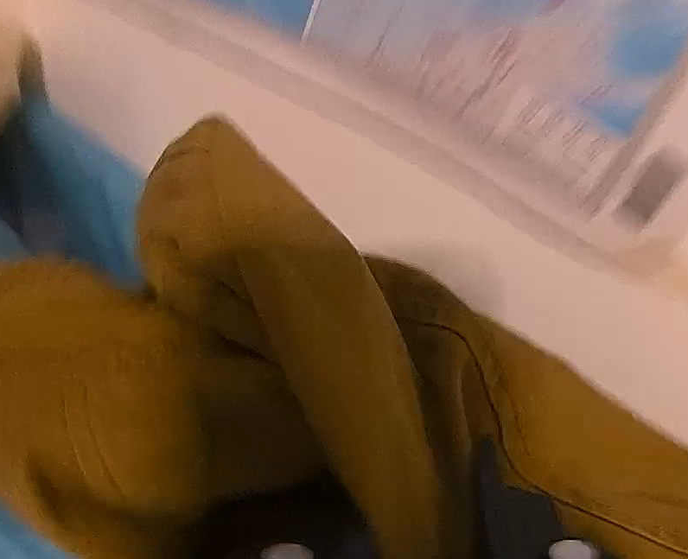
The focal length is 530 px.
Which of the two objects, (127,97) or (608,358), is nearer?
(608,358)

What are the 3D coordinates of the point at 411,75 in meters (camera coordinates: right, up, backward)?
(0.023, 0.075, -0.186)

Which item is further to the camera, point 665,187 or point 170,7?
point 170,7

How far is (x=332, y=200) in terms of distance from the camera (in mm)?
217

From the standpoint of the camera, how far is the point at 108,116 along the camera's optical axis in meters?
0.263

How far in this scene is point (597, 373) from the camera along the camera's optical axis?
0.605ft

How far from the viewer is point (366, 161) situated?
20.5 centimetres

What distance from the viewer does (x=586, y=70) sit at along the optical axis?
0.516 ft

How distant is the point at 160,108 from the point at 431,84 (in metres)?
0.137

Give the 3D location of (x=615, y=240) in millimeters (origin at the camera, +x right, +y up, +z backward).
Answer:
(94, 15, -169)

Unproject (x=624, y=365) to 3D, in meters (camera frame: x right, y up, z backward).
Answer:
(0.104, -0.031, -0.179)

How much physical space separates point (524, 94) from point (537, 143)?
1.8cm

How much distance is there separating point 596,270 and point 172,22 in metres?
0.216

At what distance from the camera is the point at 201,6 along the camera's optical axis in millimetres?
217

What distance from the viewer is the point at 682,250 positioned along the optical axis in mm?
157

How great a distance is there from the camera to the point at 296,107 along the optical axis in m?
0.212

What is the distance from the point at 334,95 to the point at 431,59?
0.042 metres

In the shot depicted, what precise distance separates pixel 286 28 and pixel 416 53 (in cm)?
5.8

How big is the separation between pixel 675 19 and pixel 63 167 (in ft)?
1.051

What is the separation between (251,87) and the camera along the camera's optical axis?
0.218 meters
